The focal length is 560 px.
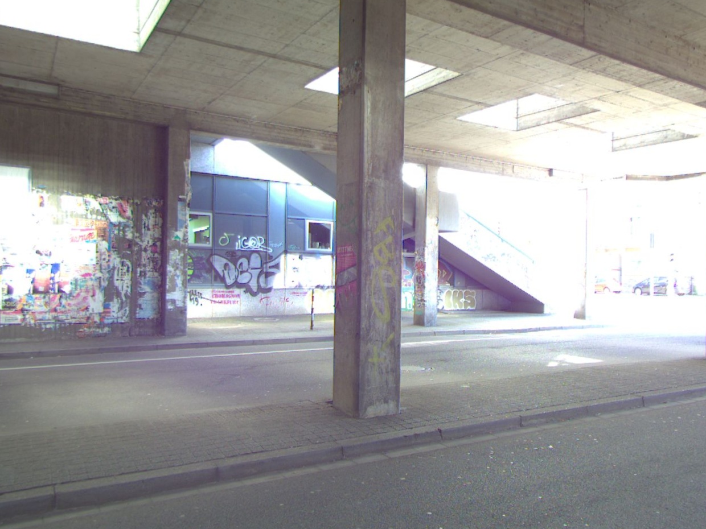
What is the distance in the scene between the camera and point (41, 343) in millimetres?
10559

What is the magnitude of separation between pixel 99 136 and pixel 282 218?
265 inches

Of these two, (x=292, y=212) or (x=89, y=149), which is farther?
(x=292, y=212)

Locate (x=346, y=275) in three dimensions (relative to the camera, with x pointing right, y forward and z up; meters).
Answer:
(-0.06, 5.32, -0.09)

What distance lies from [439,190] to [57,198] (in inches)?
405

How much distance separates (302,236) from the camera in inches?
708

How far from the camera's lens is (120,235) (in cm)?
1198

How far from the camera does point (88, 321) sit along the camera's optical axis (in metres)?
11.7

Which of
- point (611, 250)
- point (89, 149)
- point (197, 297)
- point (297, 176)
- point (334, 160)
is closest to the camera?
point (334, 160)

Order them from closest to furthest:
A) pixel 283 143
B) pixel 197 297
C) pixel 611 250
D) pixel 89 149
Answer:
pixel 89 149 < pixel 283 143 < pixel 197 297 < pixel 611 250

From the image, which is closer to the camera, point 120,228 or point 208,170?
point 120,228

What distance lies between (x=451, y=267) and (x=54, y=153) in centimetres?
1409

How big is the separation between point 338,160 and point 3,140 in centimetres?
864

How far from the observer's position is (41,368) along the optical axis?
26.9ft

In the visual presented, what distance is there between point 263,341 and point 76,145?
5.42 m

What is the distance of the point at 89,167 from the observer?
11.7 metres

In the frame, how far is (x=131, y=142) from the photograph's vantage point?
12.1 m

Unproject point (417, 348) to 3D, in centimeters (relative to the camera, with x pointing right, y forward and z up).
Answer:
(124, 1074, -155)

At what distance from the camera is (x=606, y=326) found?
16.1m

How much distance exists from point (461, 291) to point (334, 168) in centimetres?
1662

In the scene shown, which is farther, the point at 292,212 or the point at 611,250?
the point at 611,250

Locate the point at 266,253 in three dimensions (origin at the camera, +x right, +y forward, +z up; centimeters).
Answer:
(-268, 1747, 31)

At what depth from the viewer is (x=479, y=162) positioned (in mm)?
16995
